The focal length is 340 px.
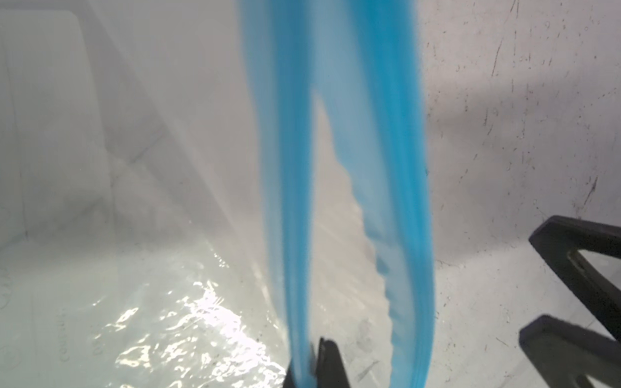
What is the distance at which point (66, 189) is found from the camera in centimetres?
13.6

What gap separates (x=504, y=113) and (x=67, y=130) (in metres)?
0.221

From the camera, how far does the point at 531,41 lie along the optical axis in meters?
0.195

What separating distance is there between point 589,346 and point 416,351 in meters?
0.113

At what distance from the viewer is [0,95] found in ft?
0.413

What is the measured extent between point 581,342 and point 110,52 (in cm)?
18.7

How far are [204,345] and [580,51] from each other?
0.274 meters

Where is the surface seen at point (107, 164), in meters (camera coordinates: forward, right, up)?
(0.139, -0.082, 0.012)

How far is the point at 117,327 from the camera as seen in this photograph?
0.149 metres

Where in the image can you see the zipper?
(285, 165)

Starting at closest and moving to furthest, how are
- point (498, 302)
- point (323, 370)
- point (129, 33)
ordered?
point (323, 370) < point (129, 33) < point (498, 302)

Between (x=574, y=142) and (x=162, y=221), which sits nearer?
(x=162, y=221)

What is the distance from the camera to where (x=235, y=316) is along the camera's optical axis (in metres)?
0.164

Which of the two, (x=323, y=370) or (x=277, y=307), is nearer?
(x=323, y=370)

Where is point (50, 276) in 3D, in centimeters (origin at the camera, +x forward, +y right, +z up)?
(13.9, -10.3, -3.0)

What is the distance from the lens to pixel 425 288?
19.5 centimetres

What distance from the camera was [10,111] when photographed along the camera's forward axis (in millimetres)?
127

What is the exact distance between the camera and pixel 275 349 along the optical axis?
0.172 m
